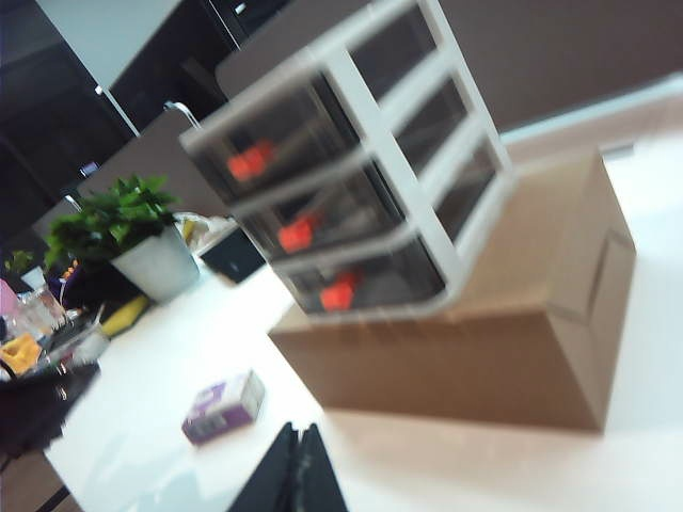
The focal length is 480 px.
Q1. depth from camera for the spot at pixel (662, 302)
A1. 13.1 inches.

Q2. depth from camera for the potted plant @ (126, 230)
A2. 37.4 inches.

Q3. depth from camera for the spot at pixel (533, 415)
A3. 11.6 inches.

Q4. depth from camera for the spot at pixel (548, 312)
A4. 9.8 inches.

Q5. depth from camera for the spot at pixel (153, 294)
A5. 42.5 inches.

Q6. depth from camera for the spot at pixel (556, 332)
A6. 10.0 inches.

